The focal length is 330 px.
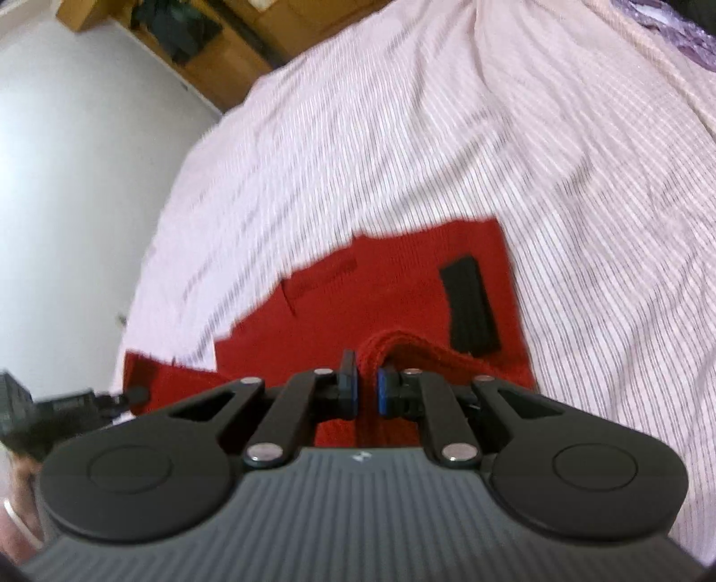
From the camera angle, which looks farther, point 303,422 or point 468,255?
point 468,255

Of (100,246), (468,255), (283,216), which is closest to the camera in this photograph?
(468,255)

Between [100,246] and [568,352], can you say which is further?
[100,246]

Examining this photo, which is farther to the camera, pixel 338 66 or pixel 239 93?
pixel 239 93

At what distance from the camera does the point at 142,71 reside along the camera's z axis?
188.3 centimetres

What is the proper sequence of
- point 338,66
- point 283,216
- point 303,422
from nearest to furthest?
point 303,422, point 283,216, point 338,66

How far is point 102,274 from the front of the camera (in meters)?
1.527

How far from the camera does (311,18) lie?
1745 mm

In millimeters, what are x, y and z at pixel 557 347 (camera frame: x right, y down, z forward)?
(164, 50, 248)

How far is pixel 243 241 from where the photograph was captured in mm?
604

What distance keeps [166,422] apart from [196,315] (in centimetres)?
60.6

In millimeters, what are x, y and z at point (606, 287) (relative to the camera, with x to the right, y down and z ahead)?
(217, -2, 245)

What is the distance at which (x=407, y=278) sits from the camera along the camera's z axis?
1.180 ft

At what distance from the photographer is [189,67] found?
2.105 meters

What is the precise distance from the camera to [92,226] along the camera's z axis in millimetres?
1515

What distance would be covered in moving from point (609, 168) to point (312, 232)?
0.416 m

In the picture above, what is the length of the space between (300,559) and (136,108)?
2949mm

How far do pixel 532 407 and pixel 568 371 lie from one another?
0.205 meters

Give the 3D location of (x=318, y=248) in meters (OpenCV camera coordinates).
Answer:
(-0.068, -0.058, 0.468)

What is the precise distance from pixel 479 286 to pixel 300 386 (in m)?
0.249

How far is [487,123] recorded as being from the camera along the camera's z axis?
393mm

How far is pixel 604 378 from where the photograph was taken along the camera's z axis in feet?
0.698

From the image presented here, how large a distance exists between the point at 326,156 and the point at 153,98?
2.580 meters
